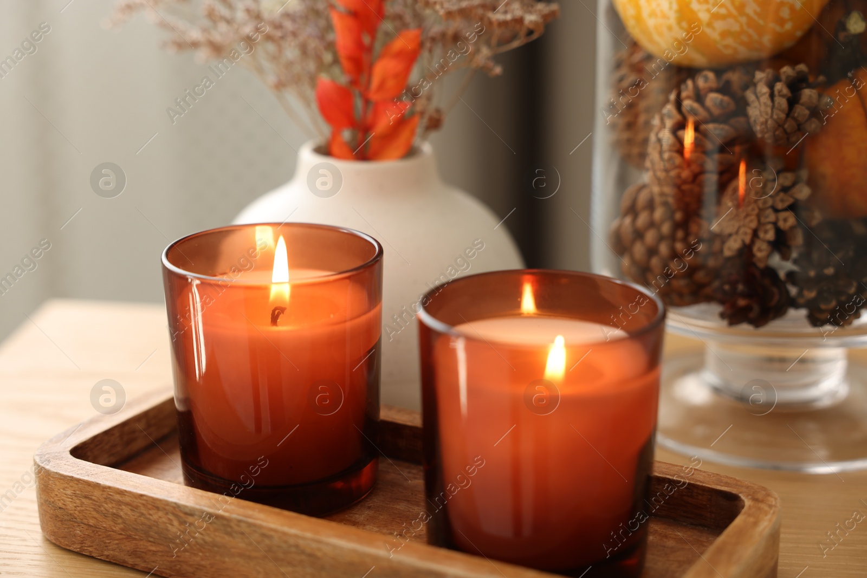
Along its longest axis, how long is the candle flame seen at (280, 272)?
1.0 in
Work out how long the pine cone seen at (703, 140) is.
2.7 in
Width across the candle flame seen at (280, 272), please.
0.3 in
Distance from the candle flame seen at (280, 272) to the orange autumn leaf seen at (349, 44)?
4.9 in
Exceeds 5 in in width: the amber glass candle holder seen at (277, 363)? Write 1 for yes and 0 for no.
0
